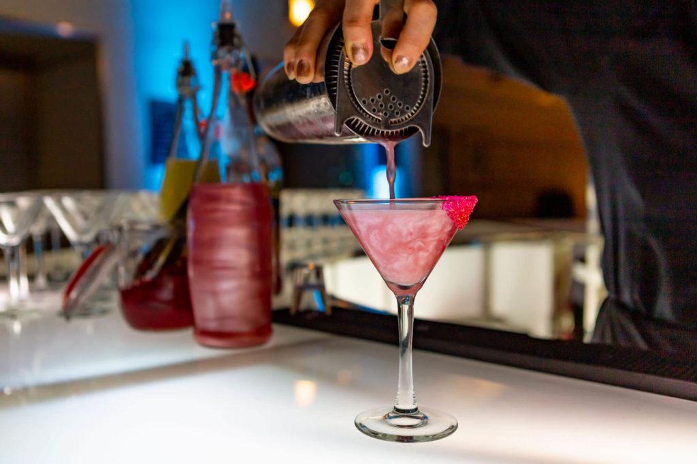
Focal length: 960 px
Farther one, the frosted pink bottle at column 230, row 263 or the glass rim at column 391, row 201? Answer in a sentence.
Checking the frosted pink bottle at column 230, row 263 against the glass rim at column 391, row 201, the farther from the camera turns out to be the frosted pink bottle.

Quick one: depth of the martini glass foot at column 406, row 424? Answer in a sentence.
By my estimate, the martini glass foot at column 406, row 424 is 71.1 centimeters from the camera.

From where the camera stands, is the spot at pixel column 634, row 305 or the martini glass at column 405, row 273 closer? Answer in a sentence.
When the spot at pixel column 634, row 305 and the martini glass at column 405, row 273 are compared by distance to the camera, the closer is the martini glass at column 405, row 273.

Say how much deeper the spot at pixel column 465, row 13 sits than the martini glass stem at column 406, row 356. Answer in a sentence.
The camera's distance to the spot at pixel column 465, row 13 is greater than its distance to the martini glass stem at column 406, row 356 by 46.0 centimeters.

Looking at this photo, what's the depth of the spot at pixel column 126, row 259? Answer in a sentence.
The spot at pixel column 126, row 259 has a depth from the camera of 106.0 centimeters.

